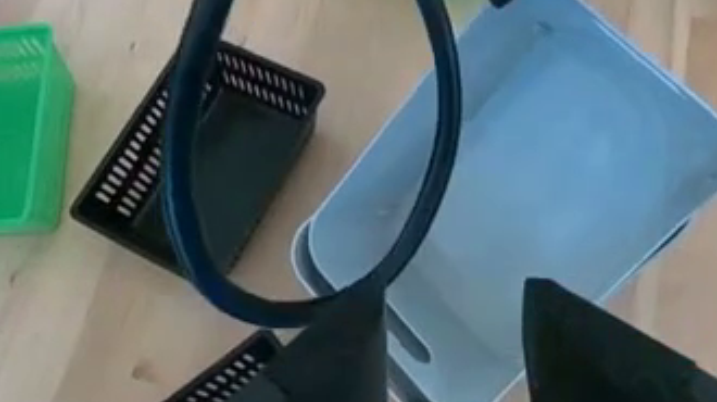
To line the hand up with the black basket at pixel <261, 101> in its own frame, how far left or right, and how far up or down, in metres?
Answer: left 0.113m and down 0.062m
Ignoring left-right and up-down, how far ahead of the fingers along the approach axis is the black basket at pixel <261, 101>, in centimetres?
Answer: 42.3cm
